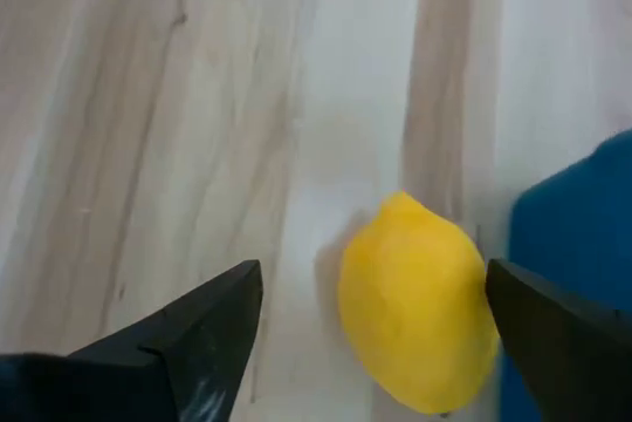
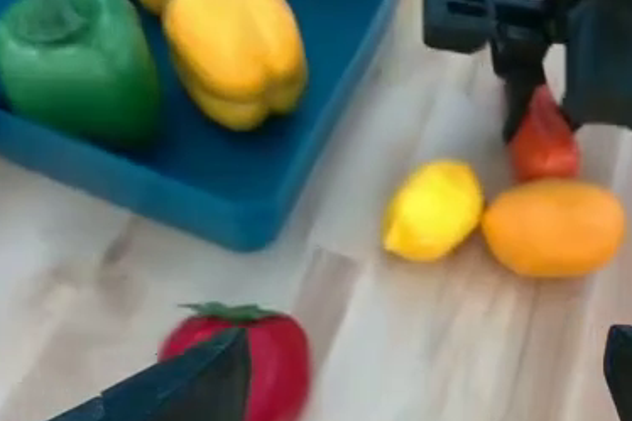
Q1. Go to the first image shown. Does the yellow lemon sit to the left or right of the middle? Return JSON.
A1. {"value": "right"}

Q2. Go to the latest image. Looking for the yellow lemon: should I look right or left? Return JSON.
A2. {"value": "right"}

